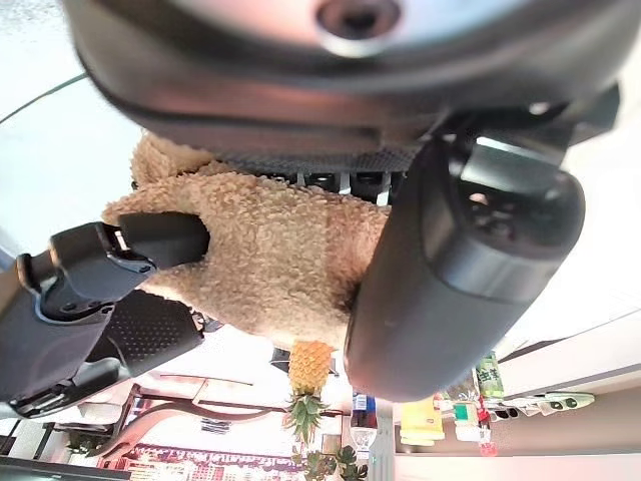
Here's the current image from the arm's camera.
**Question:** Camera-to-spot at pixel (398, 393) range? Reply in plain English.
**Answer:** 9.4 cm.

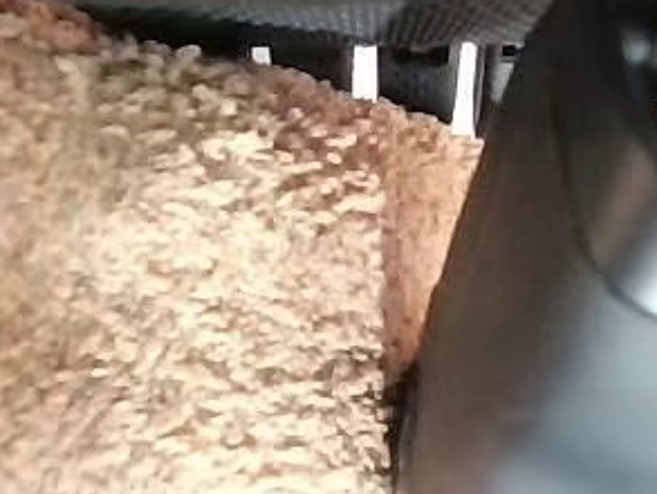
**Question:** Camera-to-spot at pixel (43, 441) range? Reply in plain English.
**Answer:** 8.8 cm.

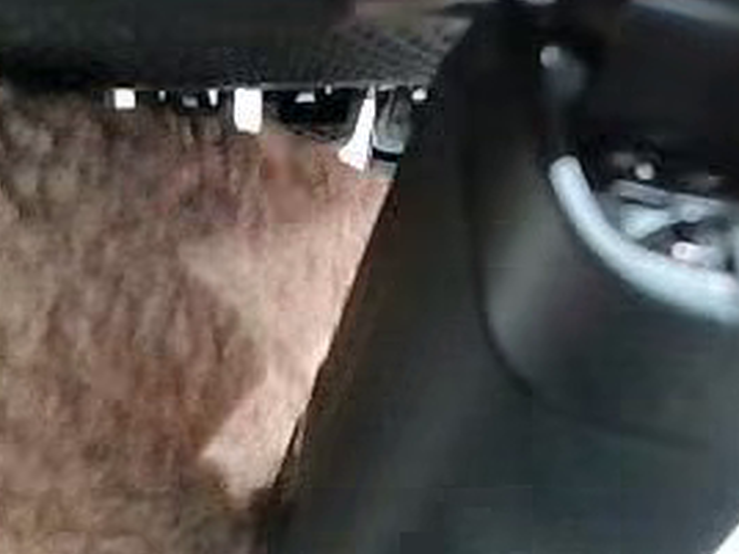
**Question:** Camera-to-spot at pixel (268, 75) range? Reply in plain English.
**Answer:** 7.8 cm.

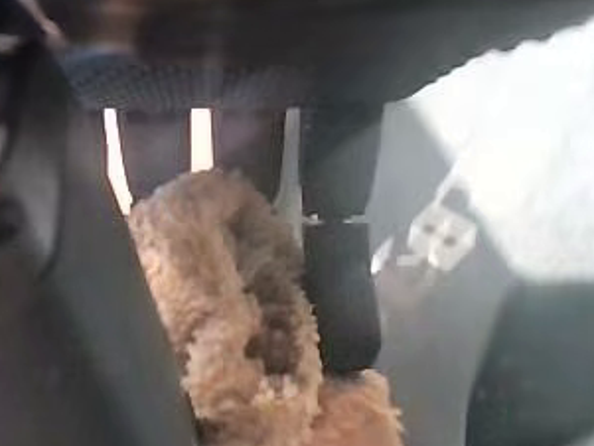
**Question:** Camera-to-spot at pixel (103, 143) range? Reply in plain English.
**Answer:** 7.0 cm.

